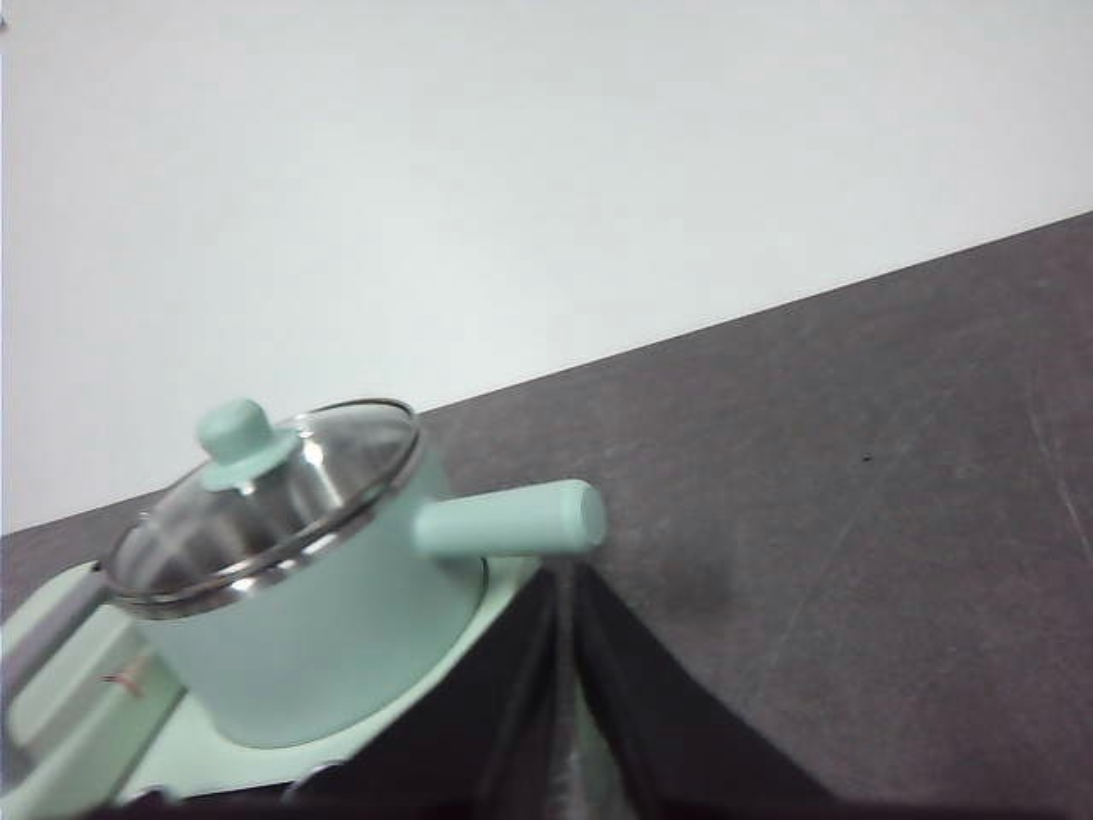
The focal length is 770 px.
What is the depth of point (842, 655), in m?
0.351
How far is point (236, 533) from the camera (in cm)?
32.7
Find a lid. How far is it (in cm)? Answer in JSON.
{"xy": [251, 516], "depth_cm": 33.3}
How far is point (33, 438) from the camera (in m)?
0.917
